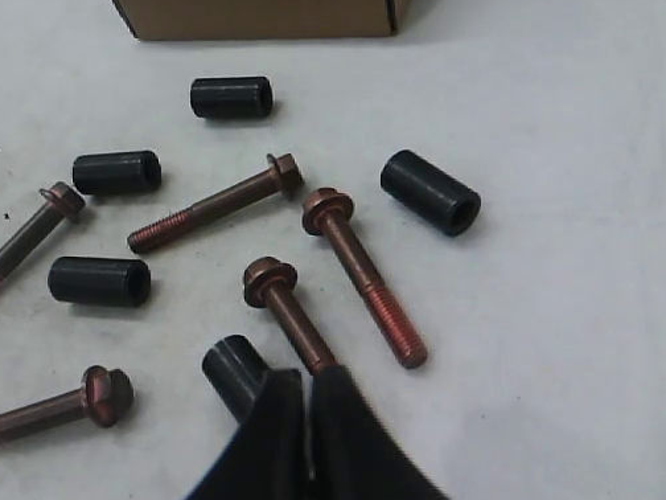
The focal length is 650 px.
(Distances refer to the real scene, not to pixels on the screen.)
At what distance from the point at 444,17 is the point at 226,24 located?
0.108 meters

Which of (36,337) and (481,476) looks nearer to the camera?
(481,476)

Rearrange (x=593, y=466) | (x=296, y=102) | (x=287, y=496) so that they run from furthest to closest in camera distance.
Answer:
(x=296, y=102) → (x=593, y=466) → (x=287, y=496)

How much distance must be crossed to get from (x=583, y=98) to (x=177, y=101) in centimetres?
18.7

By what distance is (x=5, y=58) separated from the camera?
38.3 centimetres

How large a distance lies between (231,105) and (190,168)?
3.5 cm

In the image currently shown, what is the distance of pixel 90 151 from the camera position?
12.36 inches

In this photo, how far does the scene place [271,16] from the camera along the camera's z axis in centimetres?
31.1

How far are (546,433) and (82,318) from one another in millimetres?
173

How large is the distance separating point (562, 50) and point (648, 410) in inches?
6.46

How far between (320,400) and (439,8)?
0.865 ft

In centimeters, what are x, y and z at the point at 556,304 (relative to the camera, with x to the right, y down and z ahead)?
(7.1, 1.7, 21.1)

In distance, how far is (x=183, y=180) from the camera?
287 mm

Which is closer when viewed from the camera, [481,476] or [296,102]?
[481,476]

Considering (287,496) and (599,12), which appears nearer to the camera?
(287,496)

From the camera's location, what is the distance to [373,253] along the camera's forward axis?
9.43 inches

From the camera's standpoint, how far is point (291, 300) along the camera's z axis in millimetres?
218

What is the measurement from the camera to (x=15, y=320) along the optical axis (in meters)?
0.260

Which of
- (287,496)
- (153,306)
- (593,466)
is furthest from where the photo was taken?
(153,306)

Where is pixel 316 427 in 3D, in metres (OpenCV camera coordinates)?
(-0.003, 0.028, 0.101)

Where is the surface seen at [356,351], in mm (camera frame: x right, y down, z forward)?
(8, 34, 217)

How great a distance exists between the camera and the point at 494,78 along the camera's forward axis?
0.283 m

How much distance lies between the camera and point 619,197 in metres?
0.232
